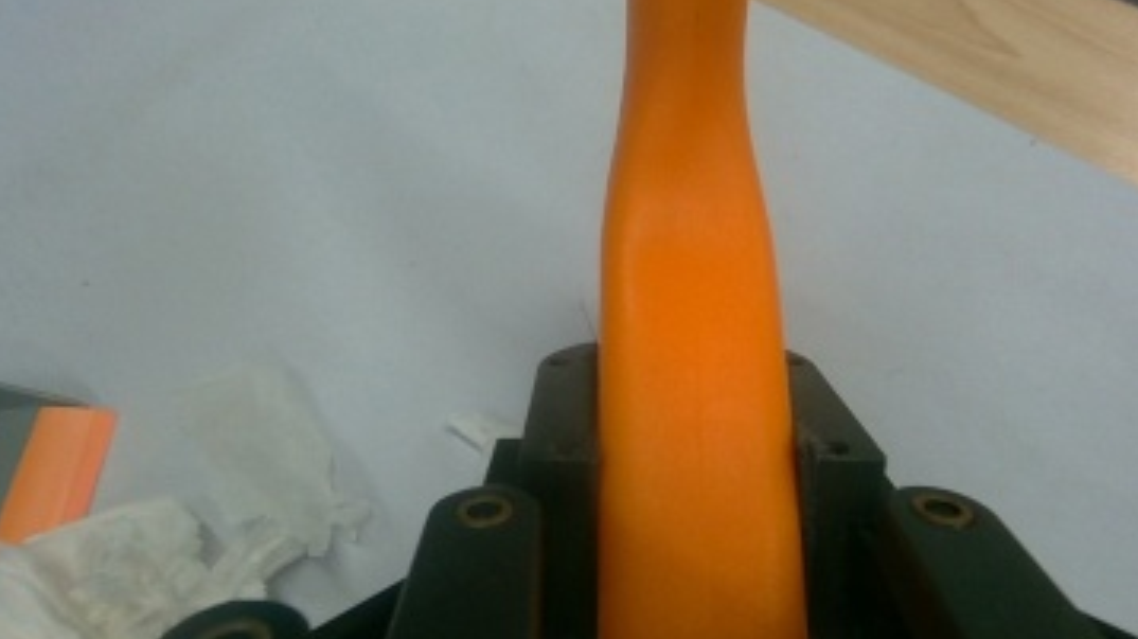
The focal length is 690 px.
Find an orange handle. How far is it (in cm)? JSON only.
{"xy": [700, 627], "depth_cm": 7.3}
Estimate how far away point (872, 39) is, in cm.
25.0
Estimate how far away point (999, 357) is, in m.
0.172
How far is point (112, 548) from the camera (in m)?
0.151
